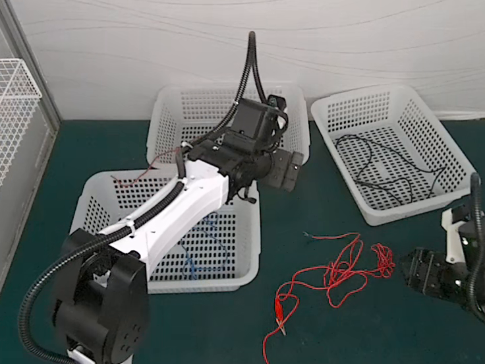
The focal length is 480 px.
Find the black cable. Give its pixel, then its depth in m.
(385, 167), 1.143 m
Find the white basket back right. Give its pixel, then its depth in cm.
(387, 155), 117.1 cm
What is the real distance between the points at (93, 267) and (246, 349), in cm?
42.3
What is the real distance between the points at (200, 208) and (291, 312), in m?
0.358
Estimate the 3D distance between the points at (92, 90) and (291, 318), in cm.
73.2
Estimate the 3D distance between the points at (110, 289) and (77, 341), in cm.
9.2
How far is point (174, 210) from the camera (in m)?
0.560
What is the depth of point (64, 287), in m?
0.504
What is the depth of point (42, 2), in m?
1.010
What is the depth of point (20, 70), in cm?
76.9
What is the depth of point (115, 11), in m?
1.033
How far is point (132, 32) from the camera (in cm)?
106.5
